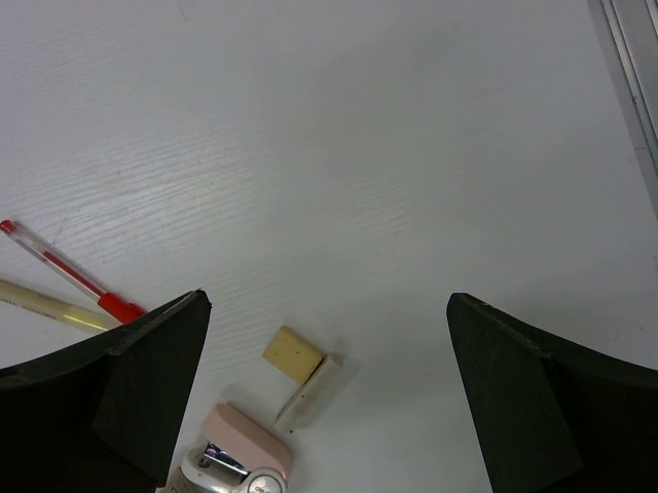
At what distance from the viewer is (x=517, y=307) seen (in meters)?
0.258

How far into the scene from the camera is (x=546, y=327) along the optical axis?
0.257 metres

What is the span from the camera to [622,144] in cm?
25.8

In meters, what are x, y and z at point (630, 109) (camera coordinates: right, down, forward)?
(0.197, -0.087, 0.258)

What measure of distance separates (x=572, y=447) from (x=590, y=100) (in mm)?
260

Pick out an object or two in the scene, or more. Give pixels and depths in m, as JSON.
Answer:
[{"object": "tan eraser", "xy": [293, 352], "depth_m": 0.249}, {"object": "red pen", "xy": [72, 272], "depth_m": 0.260}]

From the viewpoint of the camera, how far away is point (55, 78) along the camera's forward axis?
26.7 centimetres

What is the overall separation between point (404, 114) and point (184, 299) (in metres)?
0.191

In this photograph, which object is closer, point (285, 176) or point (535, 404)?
point (535, 404)

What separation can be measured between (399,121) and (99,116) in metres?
0.198

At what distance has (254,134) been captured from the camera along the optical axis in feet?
0.864

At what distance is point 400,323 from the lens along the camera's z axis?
0.259 meters

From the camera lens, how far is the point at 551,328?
10.11 inches

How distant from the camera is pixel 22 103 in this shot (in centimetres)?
26.7

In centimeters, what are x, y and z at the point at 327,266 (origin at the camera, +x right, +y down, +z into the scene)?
(0.1, 1.4, 26.1)

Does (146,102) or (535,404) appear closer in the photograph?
(535,404)

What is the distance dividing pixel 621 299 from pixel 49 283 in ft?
1.217
